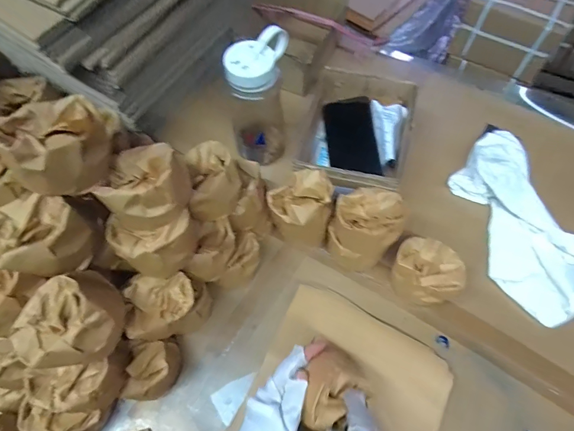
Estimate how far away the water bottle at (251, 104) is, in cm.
54.6
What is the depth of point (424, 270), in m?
0.449
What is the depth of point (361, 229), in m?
0.435
